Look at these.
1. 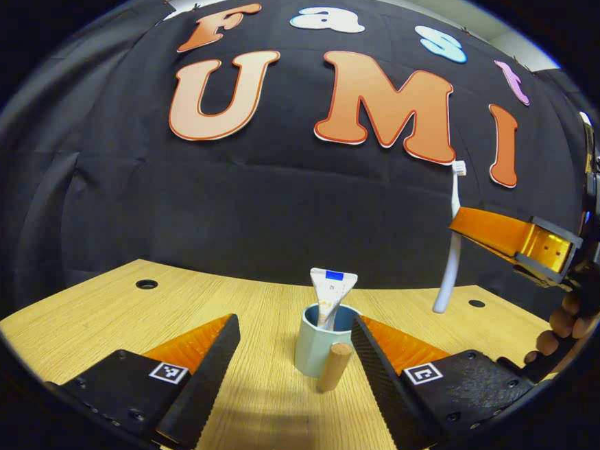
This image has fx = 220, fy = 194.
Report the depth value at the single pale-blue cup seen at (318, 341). 237 mm from the camera.
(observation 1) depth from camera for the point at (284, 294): It's about 533 mm away.
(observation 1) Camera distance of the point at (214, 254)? I'd say 556 mm.
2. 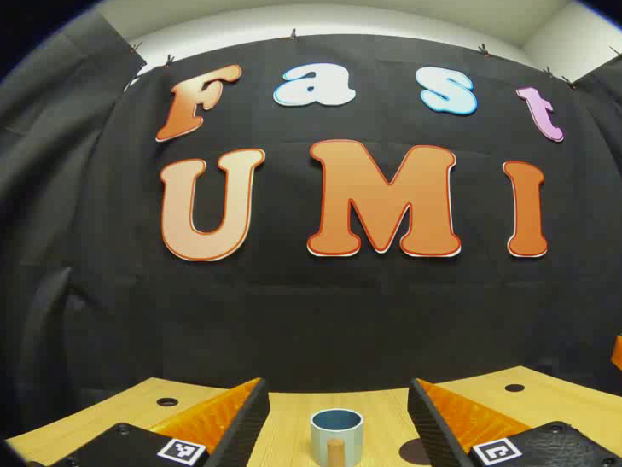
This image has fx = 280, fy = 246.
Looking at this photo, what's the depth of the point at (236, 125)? Depth: 670 mm.
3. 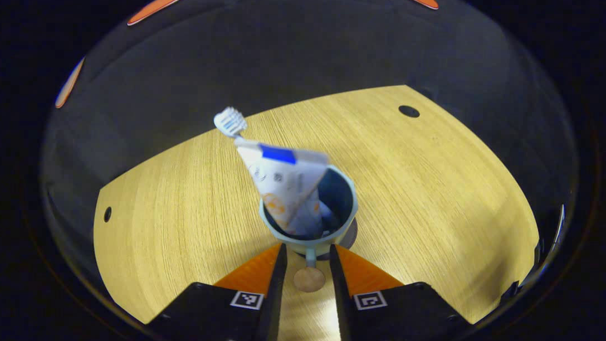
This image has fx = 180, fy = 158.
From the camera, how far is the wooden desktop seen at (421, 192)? Maybe 278 mm.
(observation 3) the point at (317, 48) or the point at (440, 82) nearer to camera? The point at (317, 48) is nearer the lens.
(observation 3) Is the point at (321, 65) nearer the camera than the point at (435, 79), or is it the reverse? Pretty sure it's the point at (321, 65).
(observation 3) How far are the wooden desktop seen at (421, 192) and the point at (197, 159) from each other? Looks like 492 mm.
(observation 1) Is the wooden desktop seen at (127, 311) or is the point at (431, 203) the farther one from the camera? The point at (431, 203) is further.
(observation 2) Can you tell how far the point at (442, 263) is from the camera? I'd say 583 mm.
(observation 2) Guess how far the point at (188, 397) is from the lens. Roughly 485 mm.
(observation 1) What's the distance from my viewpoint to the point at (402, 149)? 480 mm, roughly.
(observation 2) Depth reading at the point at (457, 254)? It's roughly 571 mm from the lens.
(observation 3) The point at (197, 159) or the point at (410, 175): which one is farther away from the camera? The more distant is the point at (197, 159).
